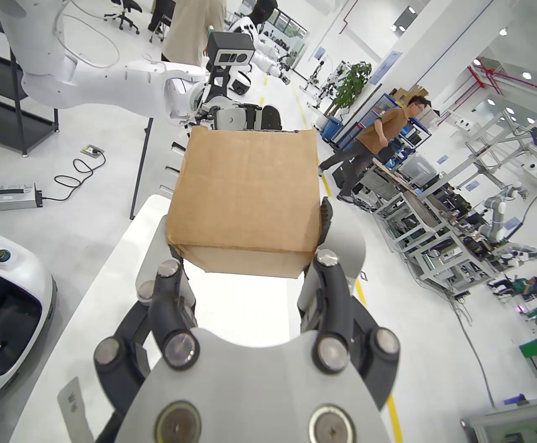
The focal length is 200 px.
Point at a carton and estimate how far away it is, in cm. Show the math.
Pixel: (245, 201)
Edge pixels: (171, 200), (320, 204)
Apparent size = √((320 − 171)² + (204 − 200)²) = 149 px
Actual size ≈ 7.9 cm
Depth = focal length × actual size / apparent size = 200 × 7.9 / 149 = 10.6 cm
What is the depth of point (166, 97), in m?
0.424
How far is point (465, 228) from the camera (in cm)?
296.1
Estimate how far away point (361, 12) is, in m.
4.877
